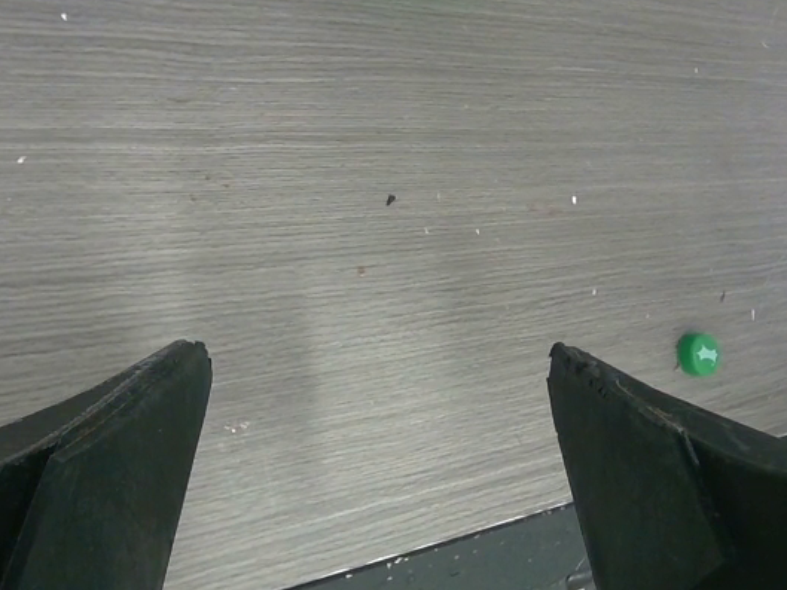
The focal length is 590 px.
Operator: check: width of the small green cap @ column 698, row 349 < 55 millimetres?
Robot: Yep
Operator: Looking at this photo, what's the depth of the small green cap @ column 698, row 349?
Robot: ~40.0 centimetres
